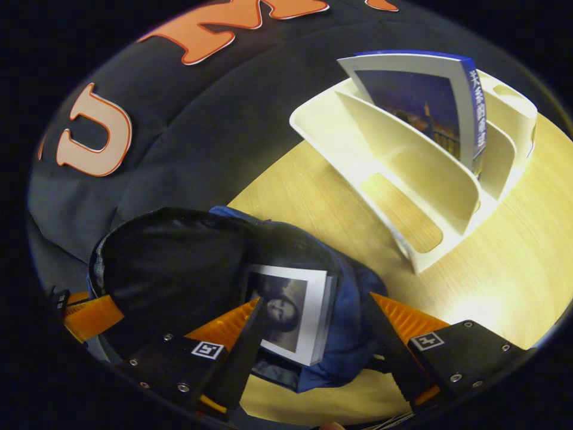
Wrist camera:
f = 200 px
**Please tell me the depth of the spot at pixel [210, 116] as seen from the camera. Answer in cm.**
About 33.9cm.

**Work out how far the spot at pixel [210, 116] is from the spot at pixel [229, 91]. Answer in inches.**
About 2.9in.

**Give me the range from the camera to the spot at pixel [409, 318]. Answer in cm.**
About 8.0cm.

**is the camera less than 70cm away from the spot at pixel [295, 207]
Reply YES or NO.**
YES.

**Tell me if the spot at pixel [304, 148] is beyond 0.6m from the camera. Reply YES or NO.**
NO.

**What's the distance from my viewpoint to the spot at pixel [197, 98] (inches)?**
About 11.4in.

